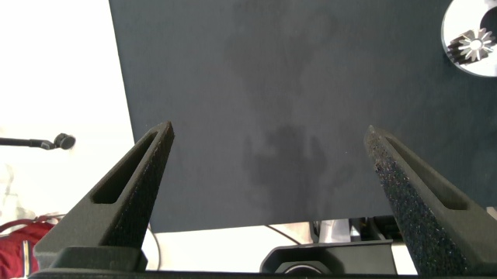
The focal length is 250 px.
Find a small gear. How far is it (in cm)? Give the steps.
Position in the image: (470, 47)
Edge pixels: (464, 32), (478, 61)
Apparent size = sqrt((478 - 464)^2 + (61 - 32)^2) = 32 px
Physical size: about 4.4 cm
Distance = focal length * physical size / apparent size = 250 * 4.4 / 32 = 34.4 cm
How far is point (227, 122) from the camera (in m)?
0.42
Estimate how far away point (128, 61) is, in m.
0.44
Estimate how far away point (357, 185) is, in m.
0.40
